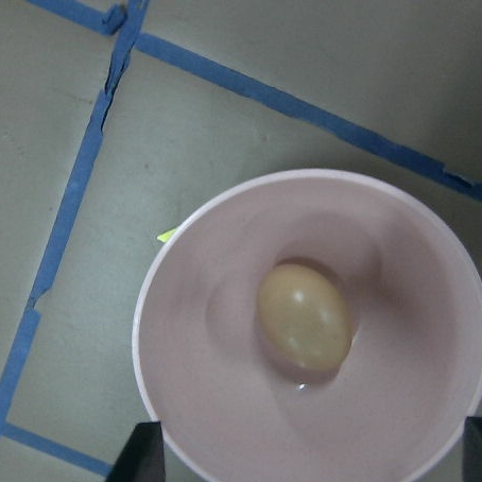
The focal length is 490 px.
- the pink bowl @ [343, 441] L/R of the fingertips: Right.
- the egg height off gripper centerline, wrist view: Up: 2.1 cm.
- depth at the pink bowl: 24.3 cm.
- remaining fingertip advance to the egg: 7.4 cm.
